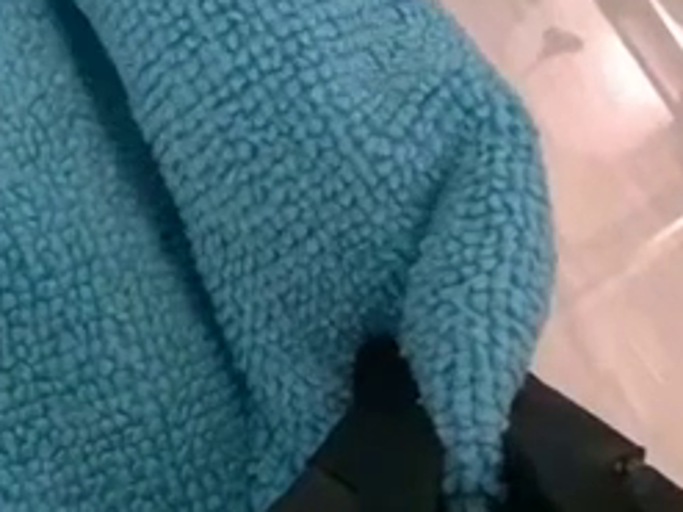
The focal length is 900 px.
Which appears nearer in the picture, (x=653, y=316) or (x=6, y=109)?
(x=6, y=109)

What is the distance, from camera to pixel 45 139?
11.6 cm

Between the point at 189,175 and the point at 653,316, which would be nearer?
the point at 189,175

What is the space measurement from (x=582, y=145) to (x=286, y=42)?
0.218ft

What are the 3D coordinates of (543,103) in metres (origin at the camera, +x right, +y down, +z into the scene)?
(0.035, -0.026, 0.153)

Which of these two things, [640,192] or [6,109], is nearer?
[6,109]

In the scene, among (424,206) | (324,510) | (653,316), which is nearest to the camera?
(324,510)

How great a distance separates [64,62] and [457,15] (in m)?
0.07

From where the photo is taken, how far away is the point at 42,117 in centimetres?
11.7

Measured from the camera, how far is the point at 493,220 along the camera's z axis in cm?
10.3

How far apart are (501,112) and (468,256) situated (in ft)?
0.07

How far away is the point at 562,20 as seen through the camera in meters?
0.17

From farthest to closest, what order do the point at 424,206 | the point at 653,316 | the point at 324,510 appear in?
the point at 653,316 → the point at 424,206 → the point at 324,510

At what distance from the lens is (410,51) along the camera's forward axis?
0.11 metres

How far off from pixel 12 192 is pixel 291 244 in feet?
0.11

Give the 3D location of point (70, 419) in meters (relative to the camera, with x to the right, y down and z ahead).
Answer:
(-0.032, 0.019, 0.108)

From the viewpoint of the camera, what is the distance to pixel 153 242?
4.63 inches

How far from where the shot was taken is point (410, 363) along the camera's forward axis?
9.8 centimetres

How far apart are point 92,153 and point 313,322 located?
38 millimetres

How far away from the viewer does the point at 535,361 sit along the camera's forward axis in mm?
129

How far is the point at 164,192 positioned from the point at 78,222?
1.3 centimetres

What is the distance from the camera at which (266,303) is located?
0.363ft

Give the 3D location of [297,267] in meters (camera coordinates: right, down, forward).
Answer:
(-0.005, 0.001, 0.109)
